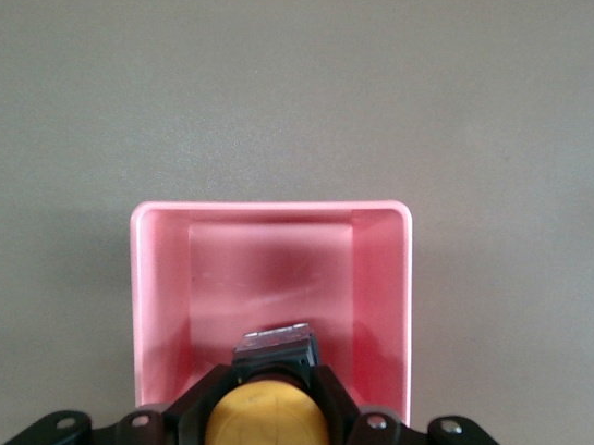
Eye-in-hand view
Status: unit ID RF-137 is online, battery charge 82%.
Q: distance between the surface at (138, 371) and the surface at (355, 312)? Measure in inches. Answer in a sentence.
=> It comes to 4.7in.
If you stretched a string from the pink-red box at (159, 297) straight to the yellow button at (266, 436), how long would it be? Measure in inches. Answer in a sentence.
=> I'd say 3.2in.
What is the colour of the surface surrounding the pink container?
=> Grey
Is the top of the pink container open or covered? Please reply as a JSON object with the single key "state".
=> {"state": "open"}
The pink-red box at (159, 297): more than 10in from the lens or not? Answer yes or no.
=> no
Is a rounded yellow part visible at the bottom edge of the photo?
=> Yes, it is.
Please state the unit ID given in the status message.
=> RF-137
